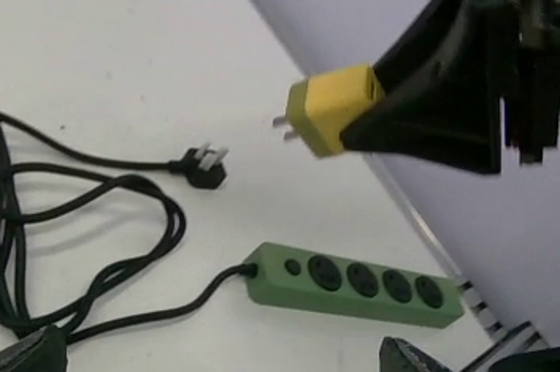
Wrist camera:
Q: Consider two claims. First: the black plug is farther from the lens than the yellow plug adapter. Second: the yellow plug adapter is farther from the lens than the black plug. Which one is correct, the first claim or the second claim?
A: The first claim.
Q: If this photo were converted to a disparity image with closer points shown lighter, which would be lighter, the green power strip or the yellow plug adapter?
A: The yellow plug adapter.
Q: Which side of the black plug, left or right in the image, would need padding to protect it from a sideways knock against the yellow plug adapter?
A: Right.
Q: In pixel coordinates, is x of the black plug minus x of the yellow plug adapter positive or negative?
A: Negative.
